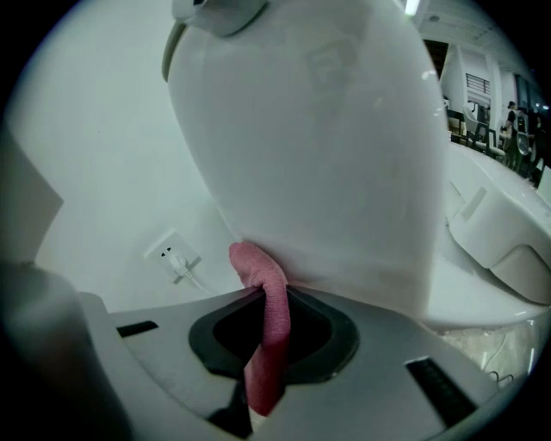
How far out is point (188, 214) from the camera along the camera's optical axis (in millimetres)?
238

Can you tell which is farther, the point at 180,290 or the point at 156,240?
the point at 180,290

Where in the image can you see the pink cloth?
[270, 296]

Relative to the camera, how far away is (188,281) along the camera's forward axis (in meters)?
0.244

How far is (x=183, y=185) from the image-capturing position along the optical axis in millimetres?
223

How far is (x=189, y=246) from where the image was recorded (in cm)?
24.3

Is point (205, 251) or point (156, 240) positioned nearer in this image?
point (156, 240)

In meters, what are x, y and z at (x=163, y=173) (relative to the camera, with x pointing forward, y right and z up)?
(0.189, -0.212, 0.089)

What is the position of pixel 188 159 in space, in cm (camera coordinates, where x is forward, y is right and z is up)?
(22.0, -17.8, 12.4)

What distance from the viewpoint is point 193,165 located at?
9.00 inches

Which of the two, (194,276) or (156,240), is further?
(194,276)

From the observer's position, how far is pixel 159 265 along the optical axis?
0.650ft

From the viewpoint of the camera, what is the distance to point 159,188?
0.621ft

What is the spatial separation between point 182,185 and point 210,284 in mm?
237

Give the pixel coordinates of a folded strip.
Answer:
[266,336]

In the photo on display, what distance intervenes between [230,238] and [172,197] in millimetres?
162

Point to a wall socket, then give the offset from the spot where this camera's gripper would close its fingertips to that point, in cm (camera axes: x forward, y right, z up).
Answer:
(172,253), offset (10.8, -20.0, -1.2)

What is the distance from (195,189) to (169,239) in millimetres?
115

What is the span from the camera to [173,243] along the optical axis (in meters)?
0.216

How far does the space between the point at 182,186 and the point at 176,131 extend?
0.113m
